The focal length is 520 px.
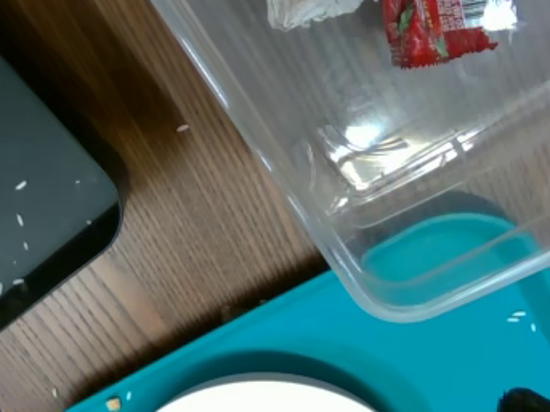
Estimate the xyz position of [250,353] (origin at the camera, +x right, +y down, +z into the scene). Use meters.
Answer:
(-0.014, 0.081, 0.285)

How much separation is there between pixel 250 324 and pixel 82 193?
0.11m

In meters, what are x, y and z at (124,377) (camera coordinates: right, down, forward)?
(-0.087, 0.099, 0.293)

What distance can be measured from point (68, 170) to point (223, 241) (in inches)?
3.34

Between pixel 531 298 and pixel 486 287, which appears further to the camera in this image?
pixel 531 298

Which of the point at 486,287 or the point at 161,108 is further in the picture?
the point at 161,108

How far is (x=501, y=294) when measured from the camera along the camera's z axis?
0.27m

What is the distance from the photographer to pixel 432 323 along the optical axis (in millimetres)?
279

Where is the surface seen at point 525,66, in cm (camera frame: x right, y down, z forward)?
(11.1, -6.2, 23.9)

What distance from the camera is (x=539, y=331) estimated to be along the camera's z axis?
0.28 m

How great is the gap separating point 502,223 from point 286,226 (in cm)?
10.4

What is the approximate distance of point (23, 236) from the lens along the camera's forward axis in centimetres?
26.3

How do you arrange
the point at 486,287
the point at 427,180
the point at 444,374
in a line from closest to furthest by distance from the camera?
1. the point at 486,287
2. the point at 427,180
3. the point at 444,374

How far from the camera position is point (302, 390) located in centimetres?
27.9

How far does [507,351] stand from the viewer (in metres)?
0.28

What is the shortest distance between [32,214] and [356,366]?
19.1cm

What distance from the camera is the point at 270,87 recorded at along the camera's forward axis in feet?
0.79

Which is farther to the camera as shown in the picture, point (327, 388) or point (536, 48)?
point (327, 388)

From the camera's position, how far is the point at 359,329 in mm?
280

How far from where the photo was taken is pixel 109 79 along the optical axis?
9.57 inches

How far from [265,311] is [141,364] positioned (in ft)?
0.27

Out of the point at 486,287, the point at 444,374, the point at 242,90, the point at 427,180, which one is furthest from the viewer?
the point at 444,374

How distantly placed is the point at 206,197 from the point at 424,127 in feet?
0.36
